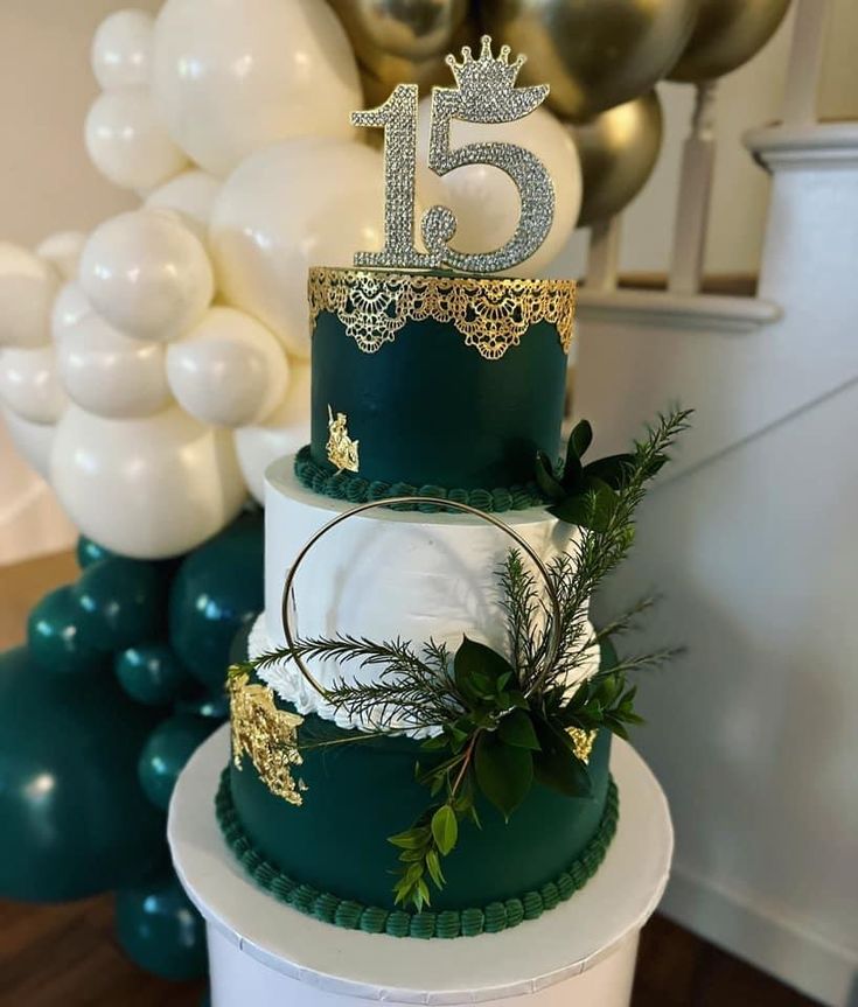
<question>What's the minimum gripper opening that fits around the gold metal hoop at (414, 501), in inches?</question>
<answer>Just about 6 inches.</answer>
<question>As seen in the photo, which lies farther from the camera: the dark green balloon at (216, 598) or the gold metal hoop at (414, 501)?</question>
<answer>The dark green balloon is further away.</answer>
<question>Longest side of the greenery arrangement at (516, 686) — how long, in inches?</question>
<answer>Around 14 inches, longest side.</answer>
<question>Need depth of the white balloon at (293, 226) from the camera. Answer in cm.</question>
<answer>About 99 centimetres.</answer>
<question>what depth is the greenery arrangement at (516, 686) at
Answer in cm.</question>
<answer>About 84 centimetres from the camera.</answer>
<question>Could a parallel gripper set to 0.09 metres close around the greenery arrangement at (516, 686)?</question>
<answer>no</answer>
